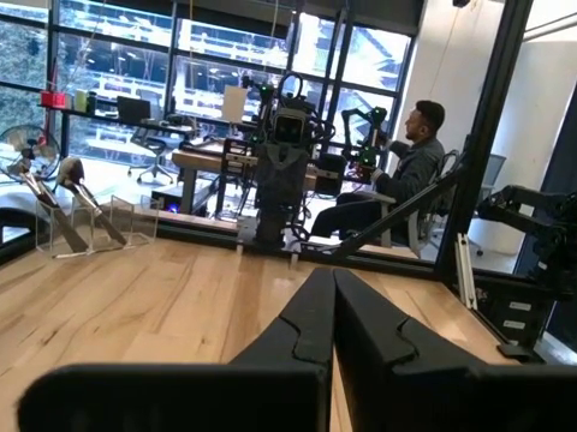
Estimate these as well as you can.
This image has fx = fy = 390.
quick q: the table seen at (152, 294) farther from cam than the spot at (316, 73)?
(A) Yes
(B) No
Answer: (B) No
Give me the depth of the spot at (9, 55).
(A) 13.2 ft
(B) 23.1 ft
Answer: (A) 13.2 ft
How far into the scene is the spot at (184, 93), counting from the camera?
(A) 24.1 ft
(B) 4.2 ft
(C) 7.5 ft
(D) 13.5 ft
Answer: (D) 13.5 ft
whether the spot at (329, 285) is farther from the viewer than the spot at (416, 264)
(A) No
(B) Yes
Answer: (A) No
